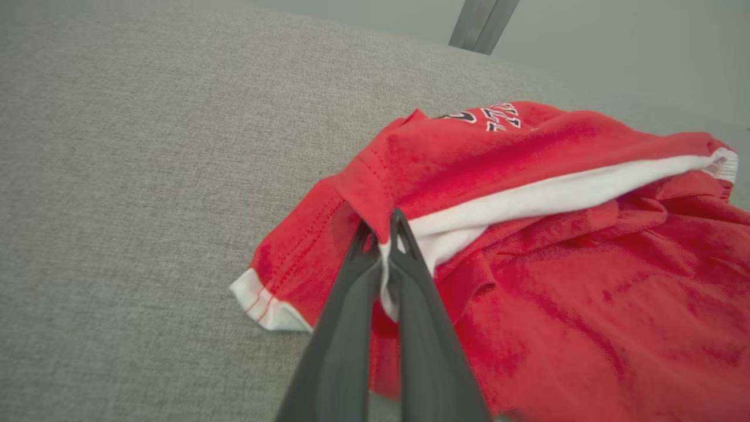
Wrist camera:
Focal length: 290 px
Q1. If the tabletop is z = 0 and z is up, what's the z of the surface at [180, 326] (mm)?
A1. about 0 millimetres

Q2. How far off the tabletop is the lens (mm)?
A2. about 126 millimetres

